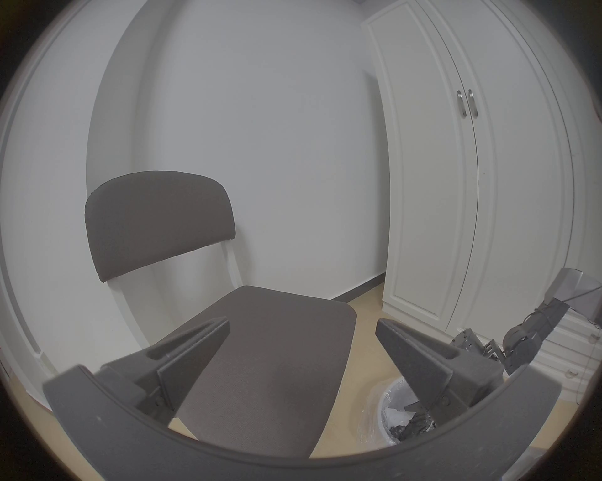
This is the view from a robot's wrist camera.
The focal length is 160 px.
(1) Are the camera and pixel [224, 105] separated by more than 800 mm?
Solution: No.
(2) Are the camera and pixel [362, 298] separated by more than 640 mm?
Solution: Yes.
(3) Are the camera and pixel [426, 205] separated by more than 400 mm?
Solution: Yes.
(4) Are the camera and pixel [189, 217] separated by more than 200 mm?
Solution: Yes.
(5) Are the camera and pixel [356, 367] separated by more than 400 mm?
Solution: Yes.
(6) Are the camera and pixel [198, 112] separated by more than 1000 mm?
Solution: No.
